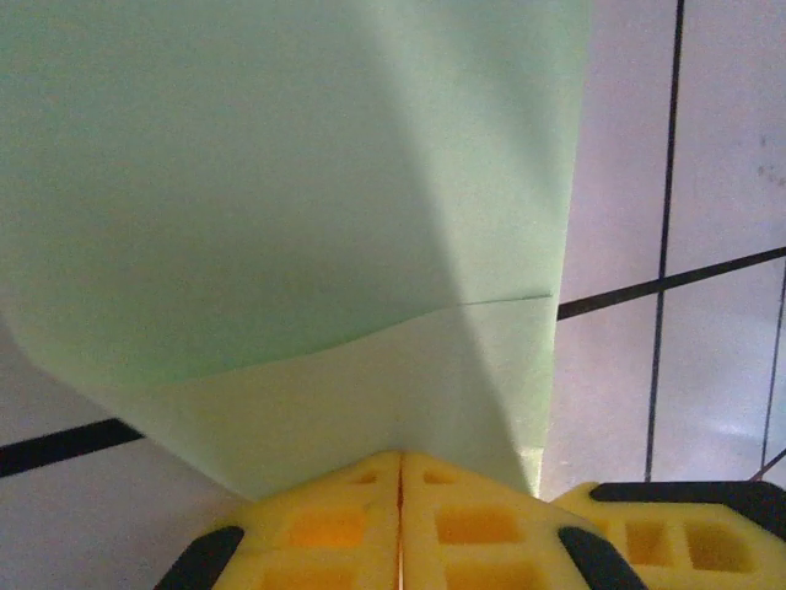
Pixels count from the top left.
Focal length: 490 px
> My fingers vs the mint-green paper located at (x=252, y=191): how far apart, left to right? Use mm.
left: 22 mm
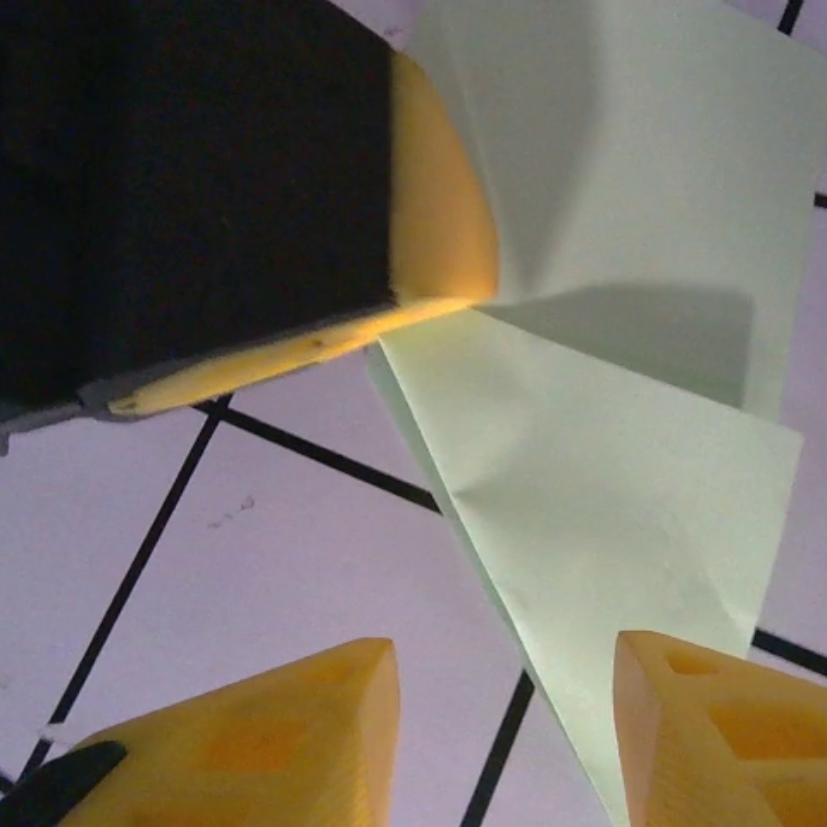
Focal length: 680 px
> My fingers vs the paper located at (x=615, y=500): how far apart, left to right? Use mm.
right: 25 mm
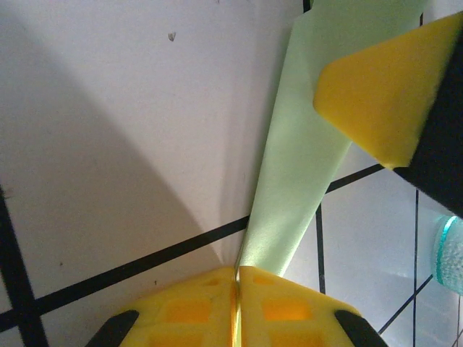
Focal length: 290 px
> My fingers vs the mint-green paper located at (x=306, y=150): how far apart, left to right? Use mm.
right: 27 mm
